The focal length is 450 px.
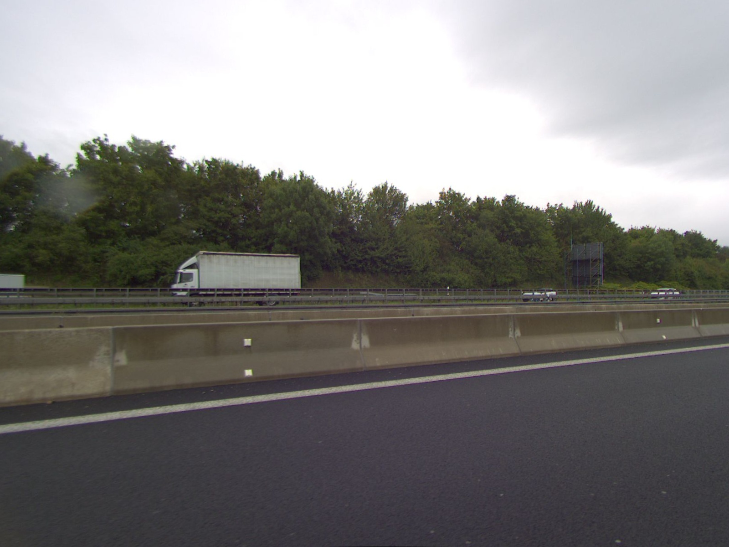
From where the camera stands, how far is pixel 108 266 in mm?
37266

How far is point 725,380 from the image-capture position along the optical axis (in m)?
6.49

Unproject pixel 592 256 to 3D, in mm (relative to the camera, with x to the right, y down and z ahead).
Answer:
(32032, -2295, 61510)

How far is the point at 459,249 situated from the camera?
58195 mm

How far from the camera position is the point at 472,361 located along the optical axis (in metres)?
8.03

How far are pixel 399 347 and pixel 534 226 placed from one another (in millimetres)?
60913

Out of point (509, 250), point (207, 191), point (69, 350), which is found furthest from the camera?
point (509, 250)

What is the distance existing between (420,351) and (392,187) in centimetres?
4912

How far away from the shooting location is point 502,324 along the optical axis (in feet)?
29.4

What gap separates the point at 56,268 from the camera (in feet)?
123

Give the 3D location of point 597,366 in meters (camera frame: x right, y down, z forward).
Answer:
(4.02, 1.55, 7.54)

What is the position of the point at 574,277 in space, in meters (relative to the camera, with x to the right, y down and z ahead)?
(29.62, 0.60, 61.72)

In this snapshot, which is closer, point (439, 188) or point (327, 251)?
point (327, 251)

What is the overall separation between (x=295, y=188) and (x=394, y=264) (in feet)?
52.9

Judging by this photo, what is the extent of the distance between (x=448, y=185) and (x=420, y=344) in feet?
186

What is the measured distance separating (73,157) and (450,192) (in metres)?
42.5

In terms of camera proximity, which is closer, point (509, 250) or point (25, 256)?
point (25, 256)

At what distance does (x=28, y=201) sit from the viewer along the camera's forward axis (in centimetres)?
3736

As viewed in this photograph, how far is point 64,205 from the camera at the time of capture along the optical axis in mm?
40056

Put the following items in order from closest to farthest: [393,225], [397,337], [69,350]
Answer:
[69,350] → [397,337] → [393,225]

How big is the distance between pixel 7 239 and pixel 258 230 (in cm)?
1916

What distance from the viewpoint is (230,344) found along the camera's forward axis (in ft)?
21.4

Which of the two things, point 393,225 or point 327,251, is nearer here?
point 327,251
